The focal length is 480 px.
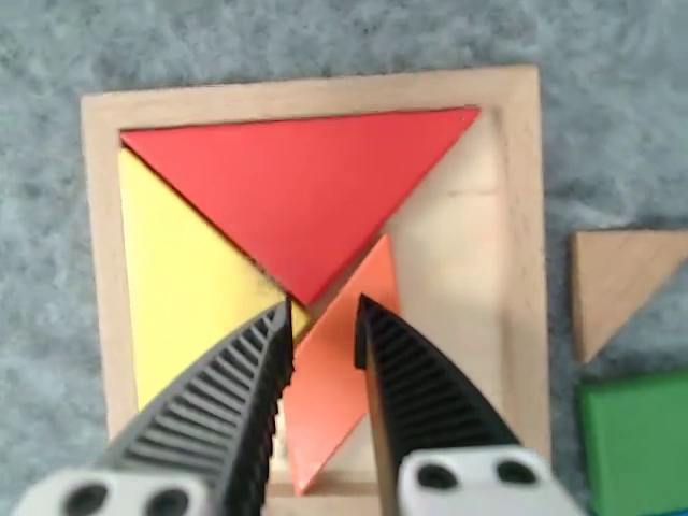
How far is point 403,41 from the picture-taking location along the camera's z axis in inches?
5.37

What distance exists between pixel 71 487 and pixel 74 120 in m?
0.110

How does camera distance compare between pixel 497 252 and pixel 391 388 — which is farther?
pixel 497 252

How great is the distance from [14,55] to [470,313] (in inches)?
6.00

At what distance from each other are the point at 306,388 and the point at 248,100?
0.261ft

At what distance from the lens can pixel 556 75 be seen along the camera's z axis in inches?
5.33

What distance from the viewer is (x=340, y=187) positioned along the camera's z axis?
13.0cm

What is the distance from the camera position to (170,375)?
0.135m

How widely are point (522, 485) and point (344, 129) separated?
9.2 centimetres

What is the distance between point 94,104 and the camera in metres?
0.135

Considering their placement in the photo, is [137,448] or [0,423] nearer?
[137,448]

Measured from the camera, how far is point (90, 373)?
14.5cm

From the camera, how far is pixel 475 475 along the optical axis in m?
0.073

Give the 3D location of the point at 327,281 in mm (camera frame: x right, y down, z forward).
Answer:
(-4, 6, 131)

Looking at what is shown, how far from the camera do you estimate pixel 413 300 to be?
137 mm

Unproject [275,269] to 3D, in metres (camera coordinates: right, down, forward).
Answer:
(-0.018, 0.003, 0.131)
